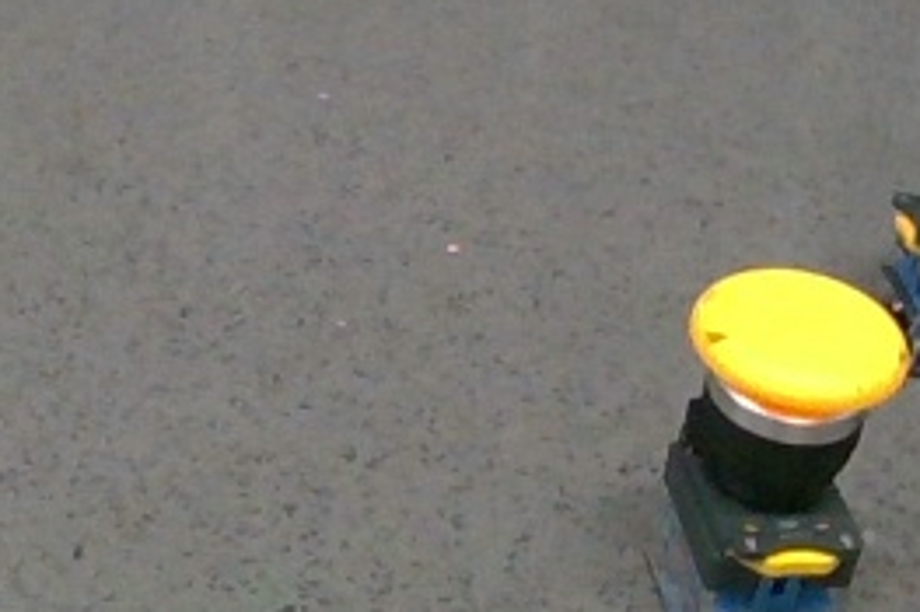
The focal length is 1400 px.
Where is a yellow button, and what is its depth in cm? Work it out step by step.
Location: (802, 344)
Opposite edges: (694, 344), (904, 344)
Apparent size = 904 - 694 = 210 px
True size ~ 3.8 cm
Depth = focal length * true size / apparent size = 1400 * 3.8 / 210 = 25.3 cm
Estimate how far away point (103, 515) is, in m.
0.314
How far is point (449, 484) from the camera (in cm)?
32.5
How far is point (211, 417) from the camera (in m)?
0.345
